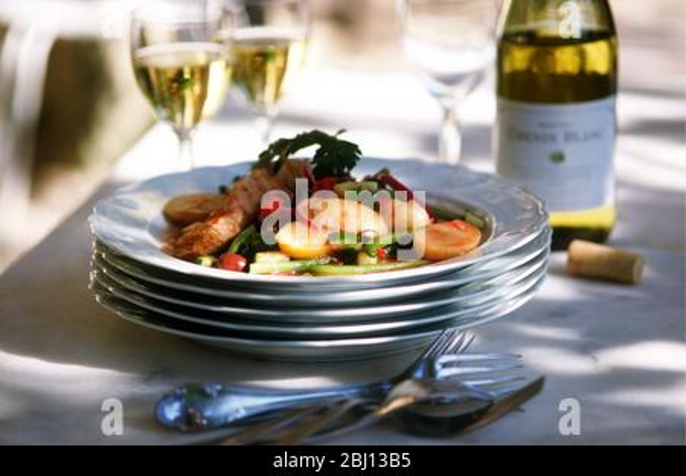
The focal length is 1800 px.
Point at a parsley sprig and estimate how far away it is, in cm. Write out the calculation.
Pixel: (323, 156)
Endpoints: (259, 154), (360, 156)
Span in the image = sqrt((360 - 259)^2 + (156 - 154)^2) = 101 px
Real span ≈ 5.6 cm
Depth = focal length * real span / span in the image = 1800 * 5.6 / 101 = 99.8 cm
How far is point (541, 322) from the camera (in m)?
0.962
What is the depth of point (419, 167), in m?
1.081
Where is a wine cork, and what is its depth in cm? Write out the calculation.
Pixel: (604, 263)
Endpoints: (567, 255), (642, 270)
Span in the image = sqrt((642 - 567)^2 + (270 - 255)^2) = 76 px
Real span ≈ 4.4 cm
Depth = focal length * real span / span in the image = 1800 * 4.4 / 76 = 104.2 cm
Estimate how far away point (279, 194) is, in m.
0.960
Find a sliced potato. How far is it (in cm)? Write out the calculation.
Pixel: (345, 215)
Endpoints: (299, 205), (387, 228)
Span in the image = sqrt((387 - 299)^2 + (228 - 205)^2) = 91 px
Real span ≈ 4.7 cm
Depth = focal length * real span / span in the image = 1800 * 4.7 / 91 = 93.0 cm
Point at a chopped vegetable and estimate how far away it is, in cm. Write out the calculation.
Pixel: (363, 267)
Endpoints: (310, 272), (427, 263)
Span in the image = sqrt((427 - 310)^2 + (272 - 263)^2) = 117 px
Real span ≈ 5.9 cm
Depth = focal length * real span / span in the image = 1800 * 5.9 / 117 = 90.8 cm
